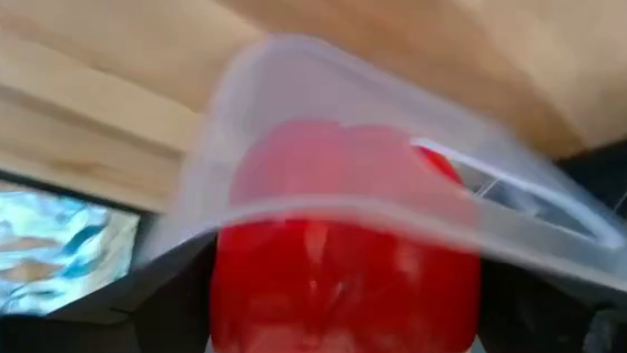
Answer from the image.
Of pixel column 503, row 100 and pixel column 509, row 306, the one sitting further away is pixel column 503, row 100.
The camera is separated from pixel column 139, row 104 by 144 millimetres.
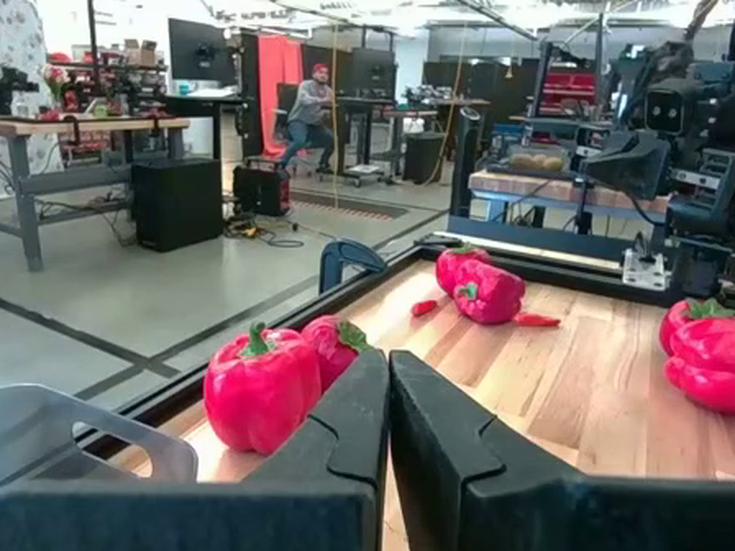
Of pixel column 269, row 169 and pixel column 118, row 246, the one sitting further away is pixel column 269, row 169.
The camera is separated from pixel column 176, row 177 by 3538 millimetres.
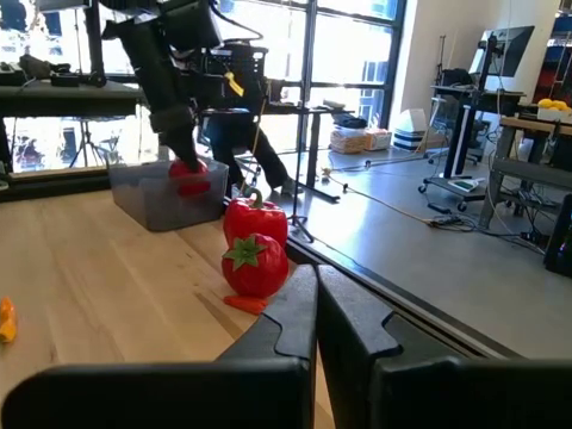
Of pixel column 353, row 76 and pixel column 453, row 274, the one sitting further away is pixel column 353, row 76.
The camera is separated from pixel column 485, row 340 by 1717 millimetres.
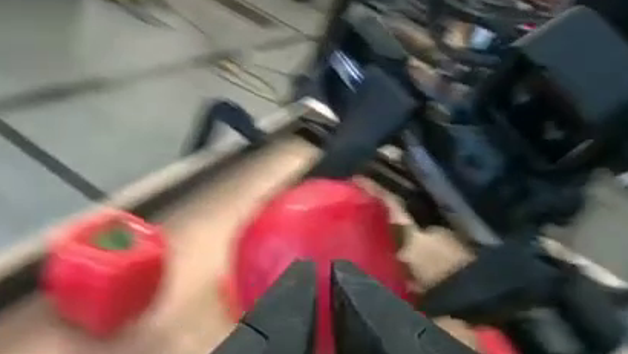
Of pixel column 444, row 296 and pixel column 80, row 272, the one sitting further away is pixel column 80, row 272.
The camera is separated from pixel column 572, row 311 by 209 millimetres.
